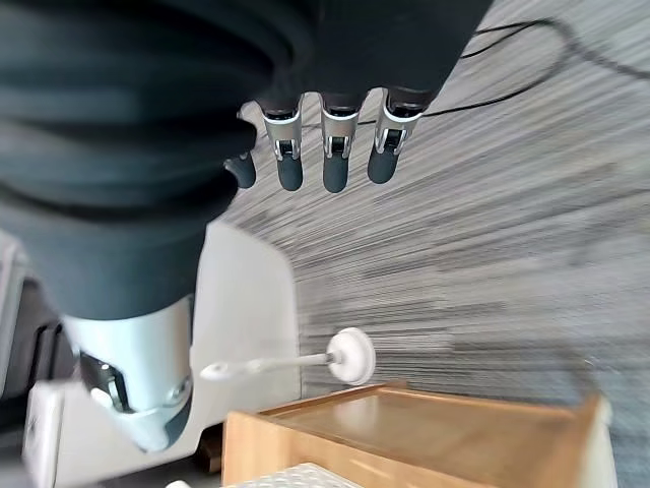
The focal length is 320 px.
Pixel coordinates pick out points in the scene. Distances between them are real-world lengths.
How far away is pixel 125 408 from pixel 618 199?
664mm

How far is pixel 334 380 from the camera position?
850 mm

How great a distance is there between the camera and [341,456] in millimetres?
295

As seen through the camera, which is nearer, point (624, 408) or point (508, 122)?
point (624, 408)

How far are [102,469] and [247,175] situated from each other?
0.660 metres

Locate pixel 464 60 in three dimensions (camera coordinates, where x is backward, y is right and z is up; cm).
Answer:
(-69.3, 33.5, 42.9)

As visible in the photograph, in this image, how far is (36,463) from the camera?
55.4 cm

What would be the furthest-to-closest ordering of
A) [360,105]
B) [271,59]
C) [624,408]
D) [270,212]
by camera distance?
1. [270,212]
2. [624,408]
3. [360,105]
4. [271,59]

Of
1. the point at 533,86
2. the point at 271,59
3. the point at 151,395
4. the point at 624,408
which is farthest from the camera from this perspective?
the point at 533,86

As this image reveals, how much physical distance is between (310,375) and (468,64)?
0.853m

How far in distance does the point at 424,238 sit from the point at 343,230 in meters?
0.240

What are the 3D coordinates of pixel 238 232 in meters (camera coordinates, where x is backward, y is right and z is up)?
(-0.868, -0.193, 0.074)

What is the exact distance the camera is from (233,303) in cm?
80.7

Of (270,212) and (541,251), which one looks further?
(270,212)

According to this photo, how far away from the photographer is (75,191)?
0.046 meters

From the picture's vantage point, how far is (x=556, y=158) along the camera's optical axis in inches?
21.61

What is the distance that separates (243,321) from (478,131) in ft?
2.237

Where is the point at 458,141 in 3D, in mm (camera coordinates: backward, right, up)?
(-681, 316, 249)

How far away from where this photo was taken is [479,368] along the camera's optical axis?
23.67 inches

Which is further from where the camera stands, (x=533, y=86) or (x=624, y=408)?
(x=533, y=86)

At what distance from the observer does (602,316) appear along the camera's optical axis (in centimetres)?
48.1

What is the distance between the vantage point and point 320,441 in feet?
1.048

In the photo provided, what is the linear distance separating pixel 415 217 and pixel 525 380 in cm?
37.8
